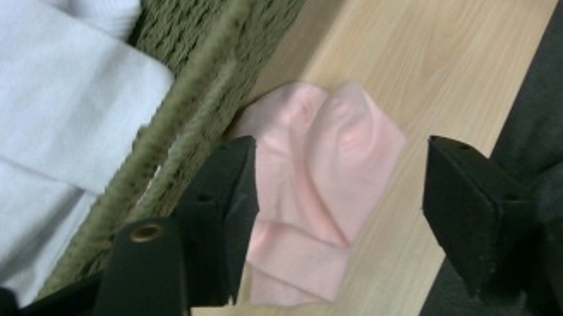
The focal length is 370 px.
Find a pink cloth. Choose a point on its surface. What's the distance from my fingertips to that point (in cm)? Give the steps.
Where the fingertips would meet: at (337, 165), depth ≈ 11.4 cm
Pink cloth: at (320, 184), depth ≈ 21.5 cm
Forward = object depth − fingertip depth = 21.5 − 11.4 = 10.1 cm
Right of the fingertips ≈ -0.1 cm
Down from the fingertips ≈ 1.8 cm
Total distance = √(forward² + right² + down²) = √(10.1² + (-0.1)² + 1.8²) = 10.3 cm
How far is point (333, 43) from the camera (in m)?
0.259
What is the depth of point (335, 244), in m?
0.226
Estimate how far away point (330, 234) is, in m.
0.221
